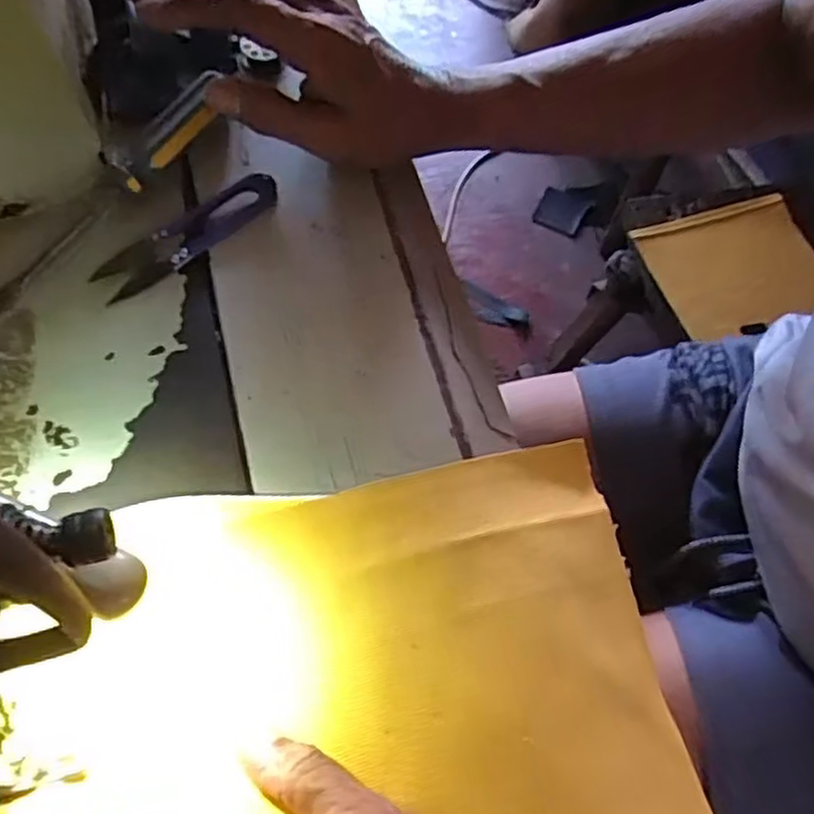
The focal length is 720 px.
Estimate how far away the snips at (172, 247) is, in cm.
35.9
